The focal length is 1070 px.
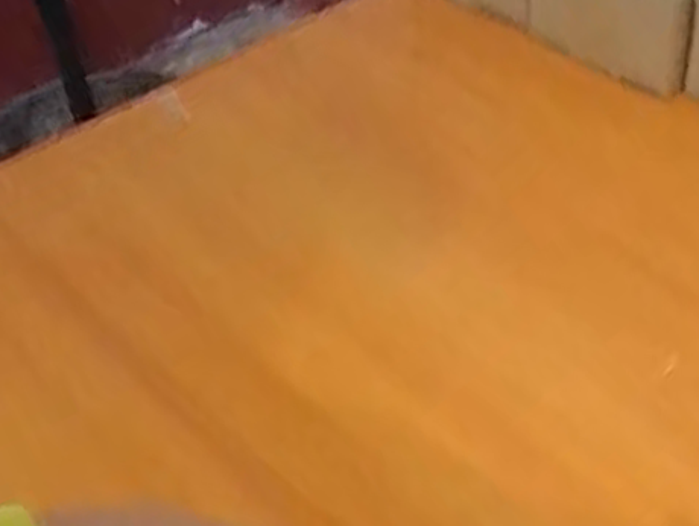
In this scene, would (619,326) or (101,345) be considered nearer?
(619,326)

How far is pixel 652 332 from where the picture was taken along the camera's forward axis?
0.479 metres

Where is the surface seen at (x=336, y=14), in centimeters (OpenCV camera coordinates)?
(-0.9, -18.3, 78.6)

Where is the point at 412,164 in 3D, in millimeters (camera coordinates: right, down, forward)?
(34, -53, 577)

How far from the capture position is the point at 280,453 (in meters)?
0.488

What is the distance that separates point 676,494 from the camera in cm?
43.1

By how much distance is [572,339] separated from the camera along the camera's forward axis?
0.482m

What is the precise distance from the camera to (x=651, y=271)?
1.650 ft

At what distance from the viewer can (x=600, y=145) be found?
598 millimetres

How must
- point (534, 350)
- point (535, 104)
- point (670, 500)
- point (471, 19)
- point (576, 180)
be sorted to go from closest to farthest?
1. point (670, 500)
2. point (534, 350)
3. point (576, 180)
4. point (535, 104)
5. point (471, 19)

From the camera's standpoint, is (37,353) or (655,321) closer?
(655,321)

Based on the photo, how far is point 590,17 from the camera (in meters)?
0.636

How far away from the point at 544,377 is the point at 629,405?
39mm

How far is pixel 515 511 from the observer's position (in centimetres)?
43.6

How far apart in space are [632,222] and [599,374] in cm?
10.1

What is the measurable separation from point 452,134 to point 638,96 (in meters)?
0.124

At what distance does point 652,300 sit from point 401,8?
0.359m

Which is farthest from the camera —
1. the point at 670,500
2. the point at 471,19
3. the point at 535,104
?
the point at 471,19

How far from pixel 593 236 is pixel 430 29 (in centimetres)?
27.4

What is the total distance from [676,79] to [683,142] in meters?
0.045

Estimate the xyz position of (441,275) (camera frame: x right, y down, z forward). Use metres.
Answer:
(0.045, 0.006, 0.522)

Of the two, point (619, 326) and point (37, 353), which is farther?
point (37, 353)

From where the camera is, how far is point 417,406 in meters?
0.473
